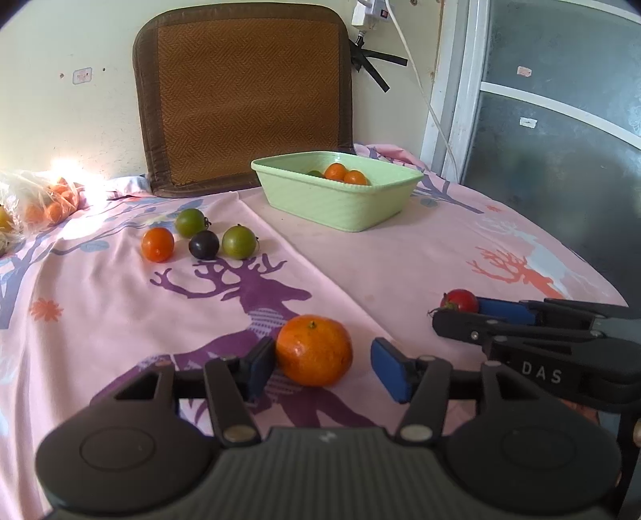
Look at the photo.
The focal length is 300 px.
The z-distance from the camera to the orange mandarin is 0.133 metres.
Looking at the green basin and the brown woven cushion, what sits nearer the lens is the green basin.
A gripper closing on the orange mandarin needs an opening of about 0.037 metres.
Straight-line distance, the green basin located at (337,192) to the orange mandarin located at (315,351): 0.175 metres.
